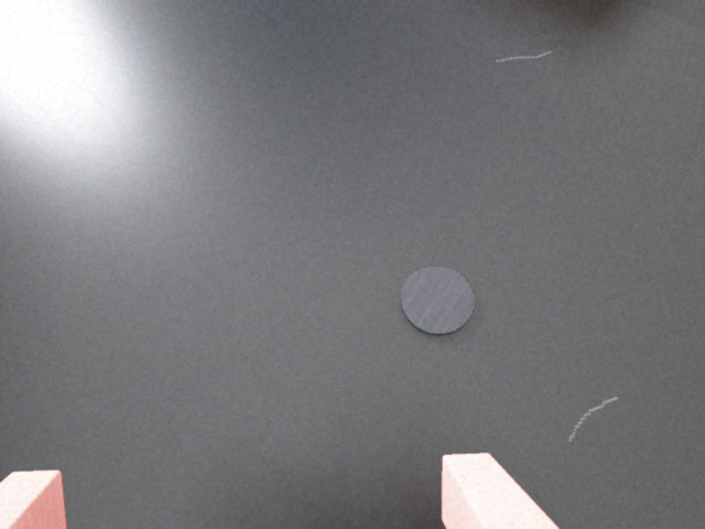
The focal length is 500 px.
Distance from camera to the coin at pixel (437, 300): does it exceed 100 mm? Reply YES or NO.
YES

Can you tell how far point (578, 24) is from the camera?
197 mm or so.

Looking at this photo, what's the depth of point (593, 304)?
155 mm from the camera.

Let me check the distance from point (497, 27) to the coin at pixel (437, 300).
Just about 117 mm.

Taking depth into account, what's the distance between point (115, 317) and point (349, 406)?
approx 86 mm

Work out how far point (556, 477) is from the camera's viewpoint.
The depth is 138 mm.

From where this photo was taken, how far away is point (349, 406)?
Roughly 149 mm from the viewpoint.

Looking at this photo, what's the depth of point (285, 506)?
I'd say 139 mm.

